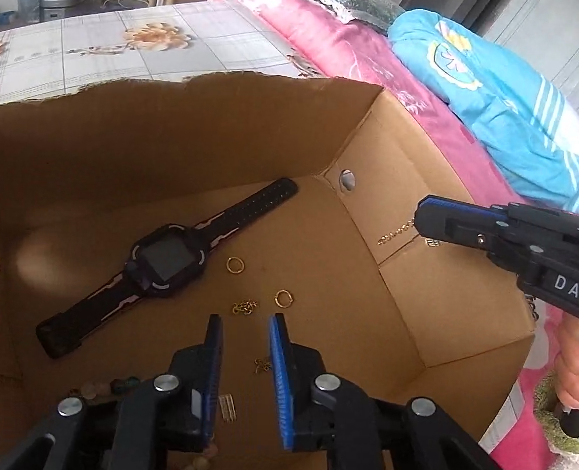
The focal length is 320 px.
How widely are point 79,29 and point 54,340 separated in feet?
1.46

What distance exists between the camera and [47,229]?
0.17 m

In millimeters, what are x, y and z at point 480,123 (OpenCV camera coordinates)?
(406, -232, 542)

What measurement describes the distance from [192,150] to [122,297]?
0.347 feet

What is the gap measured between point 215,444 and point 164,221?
0.519ft

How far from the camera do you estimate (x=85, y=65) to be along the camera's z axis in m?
0.28

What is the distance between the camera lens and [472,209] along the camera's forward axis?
147 mm

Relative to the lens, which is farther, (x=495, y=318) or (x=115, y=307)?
(x=495, y=318)

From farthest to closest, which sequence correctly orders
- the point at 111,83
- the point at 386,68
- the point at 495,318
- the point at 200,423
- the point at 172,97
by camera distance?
1. the point at 386,68
2. the point at 495,318
3. the point at 172,97
4. the point at 111,83
5. the point at 200,423

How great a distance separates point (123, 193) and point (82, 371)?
0.12 m

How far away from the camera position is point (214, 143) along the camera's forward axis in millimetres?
200

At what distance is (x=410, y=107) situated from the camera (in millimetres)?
431

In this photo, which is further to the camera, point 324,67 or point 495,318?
point 324,67

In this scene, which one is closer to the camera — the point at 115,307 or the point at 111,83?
the point at 111,83

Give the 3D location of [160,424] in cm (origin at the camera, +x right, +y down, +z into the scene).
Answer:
(-2.9, 4.5, 6.0)

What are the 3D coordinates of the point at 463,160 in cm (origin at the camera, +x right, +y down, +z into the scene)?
(27.9, -11.8, 43.6)

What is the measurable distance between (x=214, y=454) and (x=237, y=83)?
221mm

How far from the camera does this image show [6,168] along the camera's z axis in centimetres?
11.7

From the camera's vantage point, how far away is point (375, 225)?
276mm

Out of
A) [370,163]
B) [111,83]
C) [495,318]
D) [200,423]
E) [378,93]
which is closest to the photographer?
[200,423]

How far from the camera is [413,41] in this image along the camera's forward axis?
569 millimetres

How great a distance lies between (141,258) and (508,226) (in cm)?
21.1

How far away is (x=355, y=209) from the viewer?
0.961ft
